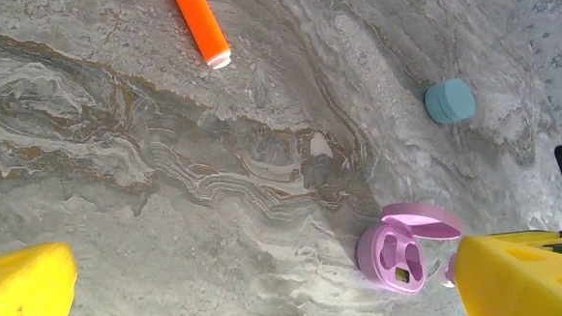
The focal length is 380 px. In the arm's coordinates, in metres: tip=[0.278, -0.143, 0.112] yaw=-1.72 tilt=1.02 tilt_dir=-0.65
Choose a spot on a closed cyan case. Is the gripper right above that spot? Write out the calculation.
Closed cyan case: pixel (450, 100)
Spot straight below the gripper: (125, 267)
Gap right in the picture: about 0.276 m
Gap up in the picture: about 0.150 m
Picture right, in the arm's axes = (cos(yaw), sin(yaw)) = (cos(-1.72), sin(-1.72)) = (-0.149, -0.989)
Picture up, in the arm's axes = (-sin(yaw), cos(yaw)) = (0.989, -0.149)
Move = gap right * picture right + gap up * picture up = 0.276 * (-0.149, -0.989) + 0.150 * (0.989, -0.149) = (0.107, -0.295) m
New position = tip + move = (0.278, -0.143) + (0.107, -0.295) = (0.385, -0.438) m
Distance to move = sqrt(0.107^2 + (-0.295)^2) = 0.314 m
Lined up (within 0.02 m)? 0.314 >= 0.02, so no
